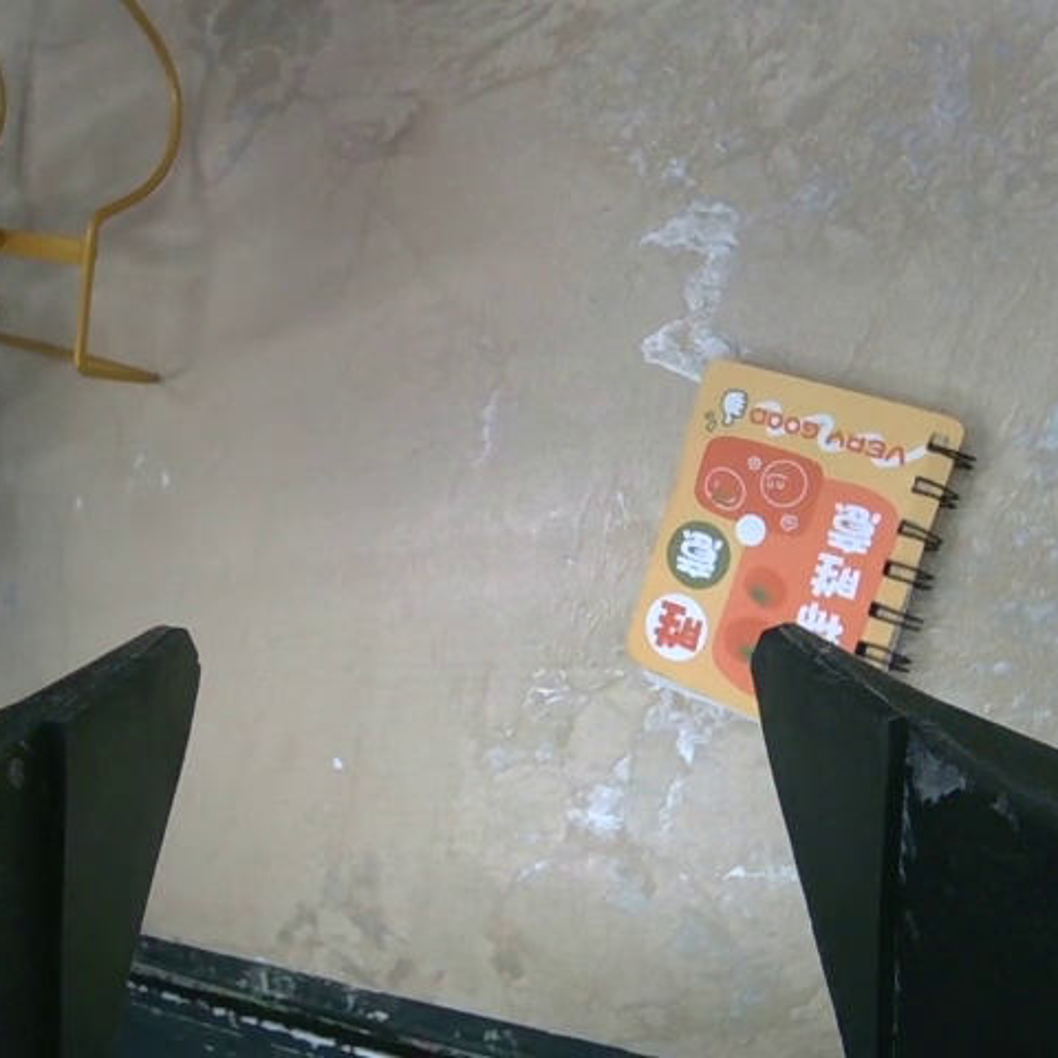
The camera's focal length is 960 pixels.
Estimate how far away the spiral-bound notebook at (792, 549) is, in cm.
28.9
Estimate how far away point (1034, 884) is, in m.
0.075
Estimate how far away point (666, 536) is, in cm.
31.7
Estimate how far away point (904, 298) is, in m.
0.282
